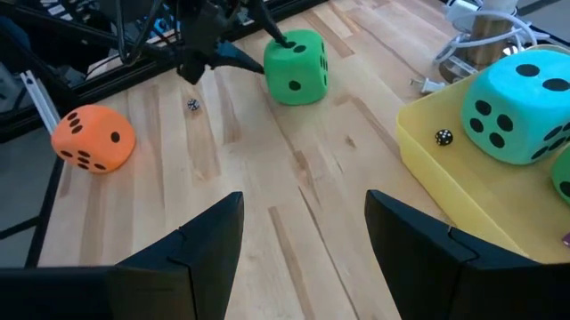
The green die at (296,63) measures 86 millimetres across.
